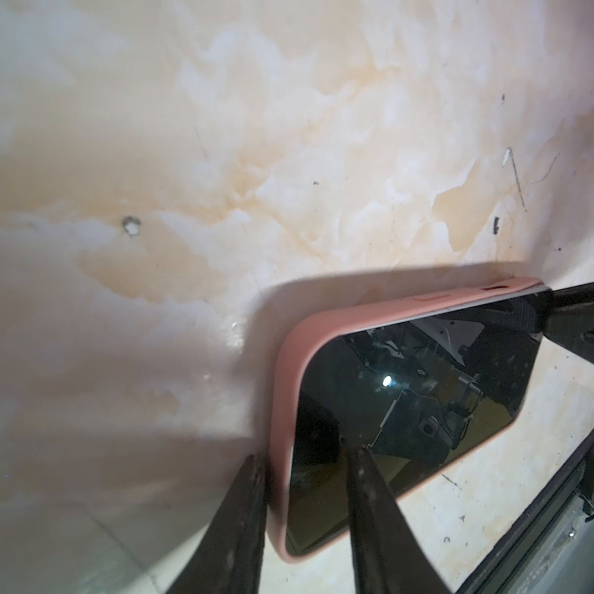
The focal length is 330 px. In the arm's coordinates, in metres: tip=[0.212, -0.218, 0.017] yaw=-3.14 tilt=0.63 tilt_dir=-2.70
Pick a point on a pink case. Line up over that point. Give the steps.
Pink case: at (282, 401)
Spot straight below the gripper: (302, 474)
Error right in the picture ≈ -0.007 m
Error up in the picture ≈ 0.024 m
Picture right, in the arm's axes = (cos(yaw), sin(yaw)) = (cos(-3.14), sin(-3.14)) = (-1.000, -0.002)
Picture up, in the arm's axes = (-sin(yaw), cos(yaw)) = (0.002, -1.000)
Move = error right * picture right + error up * picture up = -0.007 * (-1.000, -0.002) + 0.024 * (0.002, -1.000) = (0.007, -0.024) m
Goal = tip + move = (0.212, -0.218) + (0.007, -0.024) = (0.219, -0.242) m
Distance to move = sqrt(0.007^2 + (-0.024)^2) = 0.025 m
Lined up already (within 0.02 m)? 0.025 >= 0.02, so no
